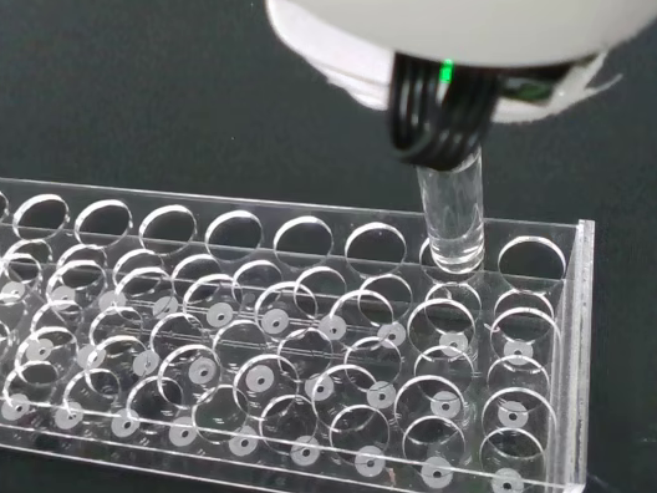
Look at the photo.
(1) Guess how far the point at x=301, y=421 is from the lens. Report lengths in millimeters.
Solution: 281
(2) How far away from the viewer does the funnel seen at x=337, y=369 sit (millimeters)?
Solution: funnel not found
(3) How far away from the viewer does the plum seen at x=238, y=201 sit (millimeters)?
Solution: not in view
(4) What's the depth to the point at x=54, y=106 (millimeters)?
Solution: 392
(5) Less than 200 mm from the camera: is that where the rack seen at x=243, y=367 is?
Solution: nope
